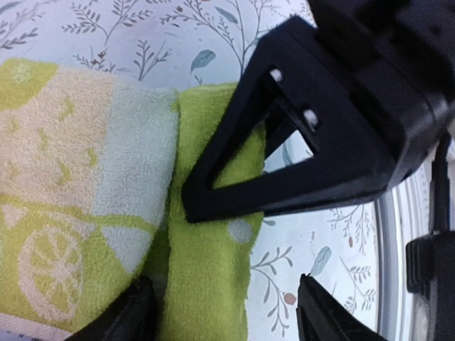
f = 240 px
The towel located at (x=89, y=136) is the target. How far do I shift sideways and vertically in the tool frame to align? Left 2.1 inches, then up 2.4 inches
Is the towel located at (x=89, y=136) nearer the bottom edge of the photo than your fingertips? No
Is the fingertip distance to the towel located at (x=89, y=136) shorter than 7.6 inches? Yes
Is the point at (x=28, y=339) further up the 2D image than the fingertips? No
